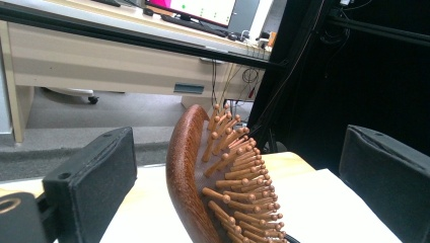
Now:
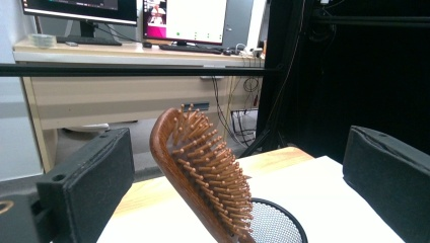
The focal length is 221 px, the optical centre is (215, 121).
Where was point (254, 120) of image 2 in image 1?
[245, 112]
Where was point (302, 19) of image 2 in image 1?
[318, 17]
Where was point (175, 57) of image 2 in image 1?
[177, 31]
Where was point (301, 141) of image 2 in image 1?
[291, 140]
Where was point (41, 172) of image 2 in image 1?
[9, 131]
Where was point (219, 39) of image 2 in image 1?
[226, 22]
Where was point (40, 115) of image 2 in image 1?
[14, 68]
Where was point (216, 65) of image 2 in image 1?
[219, 48]
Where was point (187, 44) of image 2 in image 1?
[191, 19]
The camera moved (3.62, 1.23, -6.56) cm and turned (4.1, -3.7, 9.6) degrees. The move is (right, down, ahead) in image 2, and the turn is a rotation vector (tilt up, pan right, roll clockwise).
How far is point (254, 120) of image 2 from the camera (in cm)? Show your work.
Same point in image 1: (245, 112)
Lens distortion: small
Corrected for the turn = (245, 112) rotated by (-4.1, 3.7, -9.6) degrees = (259, 122)
Disparity in x = 259 − 254 = 5 px, too small to triangulate
Depth ≈ 213.9 cm
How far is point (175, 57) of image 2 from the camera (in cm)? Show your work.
Same point in image 1: (177, 31)
Lens distortion: small
Corrected for the turn = (177, 31) rotated by (-4.1, 3.7, -9.6) degrees = (180, 56)
Disparity in x = 180 − 175 = 5 px, too small to triangulate
Depth ≈ 132.1 cm
